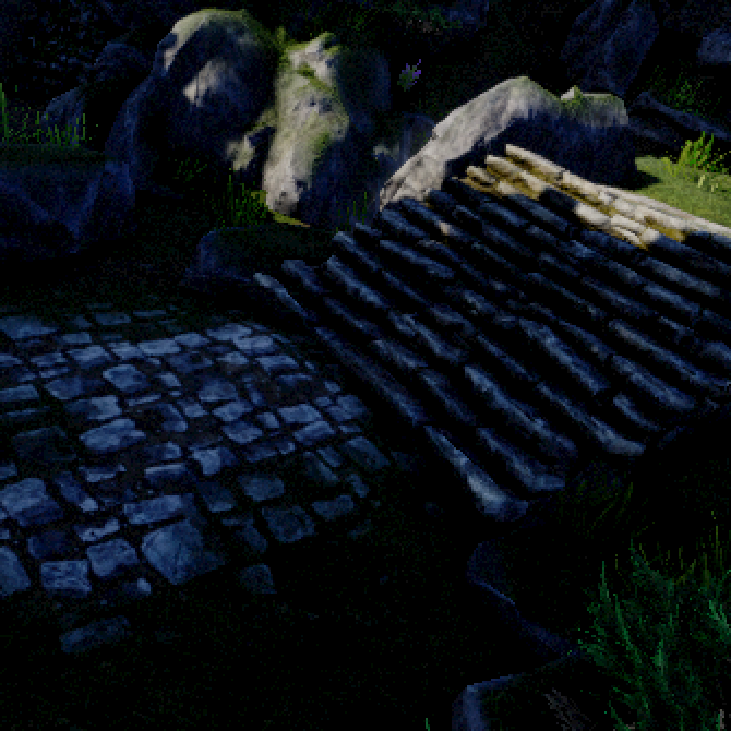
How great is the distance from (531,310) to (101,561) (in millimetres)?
4538

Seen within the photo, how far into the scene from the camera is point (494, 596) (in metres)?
4.97

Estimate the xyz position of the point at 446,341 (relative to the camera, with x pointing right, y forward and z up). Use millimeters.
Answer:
(697, 6767, 255)

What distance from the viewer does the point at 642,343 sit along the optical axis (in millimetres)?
6378

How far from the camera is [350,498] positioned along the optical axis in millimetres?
5067

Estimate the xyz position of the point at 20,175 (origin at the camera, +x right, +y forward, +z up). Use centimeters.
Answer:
(-356, 657, 196)

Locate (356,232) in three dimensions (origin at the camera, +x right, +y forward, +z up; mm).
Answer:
(-144, 7913, 1533)

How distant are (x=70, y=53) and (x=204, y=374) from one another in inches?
522

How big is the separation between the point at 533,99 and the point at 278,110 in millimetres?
4976

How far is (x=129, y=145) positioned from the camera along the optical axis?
10557 mm

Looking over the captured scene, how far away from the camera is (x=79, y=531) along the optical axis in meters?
4.00

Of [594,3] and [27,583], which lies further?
[594,3]

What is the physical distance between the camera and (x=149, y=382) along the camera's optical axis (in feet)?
17.7

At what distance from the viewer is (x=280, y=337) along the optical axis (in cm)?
652

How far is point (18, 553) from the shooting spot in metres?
3.73

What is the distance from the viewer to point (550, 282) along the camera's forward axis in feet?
23.1

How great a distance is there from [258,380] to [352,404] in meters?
0.83

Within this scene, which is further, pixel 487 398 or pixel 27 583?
pixel 487 398

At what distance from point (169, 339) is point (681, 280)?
4745mm

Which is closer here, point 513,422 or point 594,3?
point 513,422

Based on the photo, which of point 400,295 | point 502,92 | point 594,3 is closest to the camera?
point 400,295

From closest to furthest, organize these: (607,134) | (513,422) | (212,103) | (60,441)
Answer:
(60,441)
(513,422)
(607,134)
(212,103)

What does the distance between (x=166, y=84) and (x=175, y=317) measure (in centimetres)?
646
